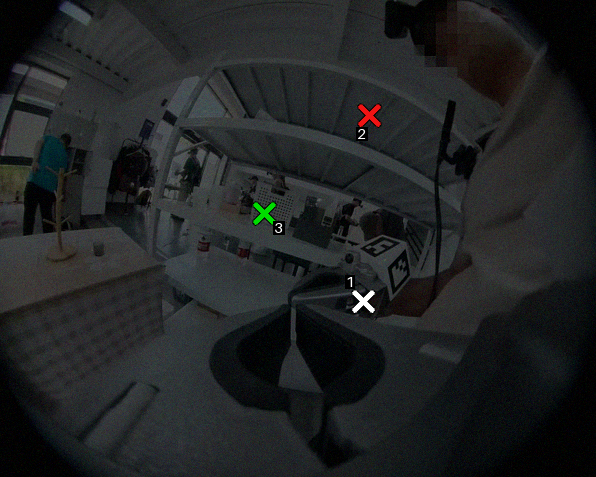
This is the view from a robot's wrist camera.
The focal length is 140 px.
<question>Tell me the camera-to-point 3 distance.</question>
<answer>~77.7cm</answer>
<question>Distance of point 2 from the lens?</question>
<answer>~65.7cm</answer>
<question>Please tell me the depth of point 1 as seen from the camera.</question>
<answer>~19.5cm</answer>
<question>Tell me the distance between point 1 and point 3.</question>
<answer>~68.6cm</answer>
